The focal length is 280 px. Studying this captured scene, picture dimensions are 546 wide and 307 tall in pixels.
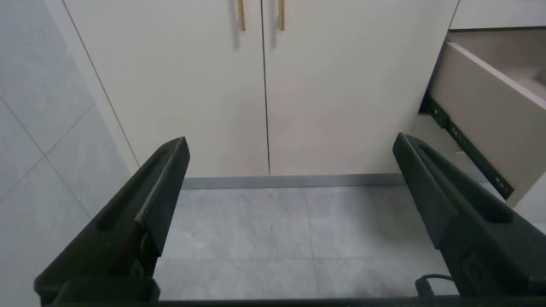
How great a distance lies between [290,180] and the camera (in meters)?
0.968

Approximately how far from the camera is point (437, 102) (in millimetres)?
654

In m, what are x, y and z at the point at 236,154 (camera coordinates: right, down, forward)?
(-0.101, -0.011, 0.816)

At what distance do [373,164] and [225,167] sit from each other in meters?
0.452

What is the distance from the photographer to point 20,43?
0.488m

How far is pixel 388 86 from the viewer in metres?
0.670

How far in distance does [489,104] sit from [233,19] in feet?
1.694

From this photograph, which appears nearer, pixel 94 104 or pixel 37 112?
pixel 37 112

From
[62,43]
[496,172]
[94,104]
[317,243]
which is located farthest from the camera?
[317,243]

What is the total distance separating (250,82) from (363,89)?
10.85 inches

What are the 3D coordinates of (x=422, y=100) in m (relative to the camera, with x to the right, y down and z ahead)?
(0.388, -0.149, 0.699)

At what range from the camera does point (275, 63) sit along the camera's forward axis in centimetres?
63.1

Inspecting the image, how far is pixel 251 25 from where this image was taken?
0.575m

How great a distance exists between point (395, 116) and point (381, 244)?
371 mm

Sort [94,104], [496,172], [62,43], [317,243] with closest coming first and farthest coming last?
[496,172]
[62,43]
[94,104]
[317,243]

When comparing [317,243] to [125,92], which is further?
[317,243]

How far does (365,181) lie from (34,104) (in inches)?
36.28

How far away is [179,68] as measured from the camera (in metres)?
0.636

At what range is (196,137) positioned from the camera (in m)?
0.769

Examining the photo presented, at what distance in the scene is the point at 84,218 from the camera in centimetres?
64.0

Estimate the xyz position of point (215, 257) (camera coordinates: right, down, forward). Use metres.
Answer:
(-0.159, 0.281, 0.787)

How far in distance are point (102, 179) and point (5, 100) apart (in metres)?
0.297
